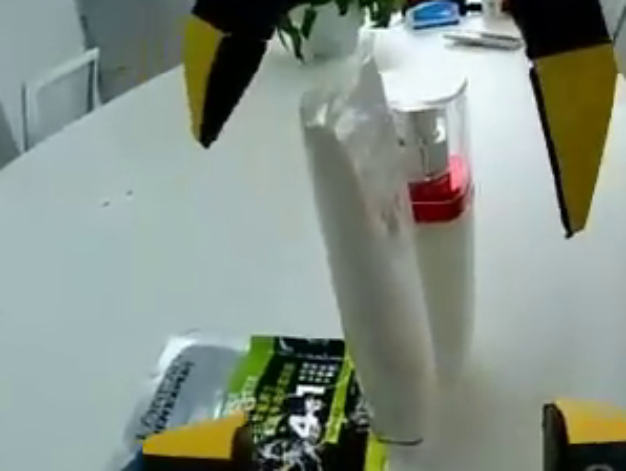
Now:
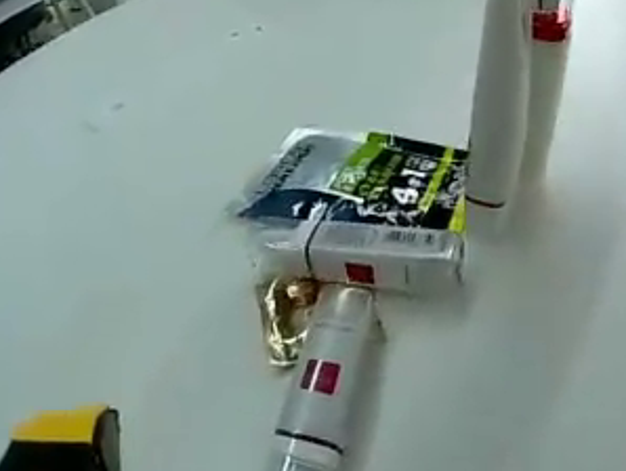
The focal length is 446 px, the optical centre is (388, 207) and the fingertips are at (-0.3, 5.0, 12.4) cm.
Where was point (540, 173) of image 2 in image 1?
[466, 360]
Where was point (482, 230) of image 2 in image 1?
[405, 460]
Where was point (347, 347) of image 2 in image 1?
out of view
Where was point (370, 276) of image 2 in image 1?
out of view
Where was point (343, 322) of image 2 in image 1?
out of view
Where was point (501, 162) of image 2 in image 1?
[405, 404]
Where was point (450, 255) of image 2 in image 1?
out of view
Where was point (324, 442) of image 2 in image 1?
out of view
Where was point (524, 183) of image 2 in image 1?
[446, 390]
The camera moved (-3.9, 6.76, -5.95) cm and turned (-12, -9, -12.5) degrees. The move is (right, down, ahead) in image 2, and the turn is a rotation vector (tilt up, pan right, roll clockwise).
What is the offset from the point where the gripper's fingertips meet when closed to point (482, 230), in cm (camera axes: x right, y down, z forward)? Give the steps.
Match in image 1: (405, 460)
Lens distortion: too large to triangulate
Depth ≈ 27.1 cm
Right of the camera = (x - centre x) · depth / focal length = (482 - 388) · 27.1 / 446 = 5.7 cm
Down from the camera = (y - centre y) · depth / focal length = (230 - 207) · 27.1 / 446 = 1.4 cm
Offset = (right, down, depth) - fingertips = (5.7, 1.4, 27.1) - (-0.3, 5.0, 12.4) = (6.0, -3.6, 14.7) cm
Between the fingers? no
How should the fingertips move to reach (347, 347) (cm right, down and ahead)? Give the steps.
Match in image 1: out of view, so can't triangulate
Depth ≈ 19.4 cm
Right of the camera ≈ -1.8 cm
Down from the camera ≈ 6.3 cm
Offset = (right, down, depth) - fingertips = (-1.8, 6.3, 19.4) - (-0.3, 5.0, 12.4) = (-1.5, 1.3, 7.0) cm
Between the fingers? no
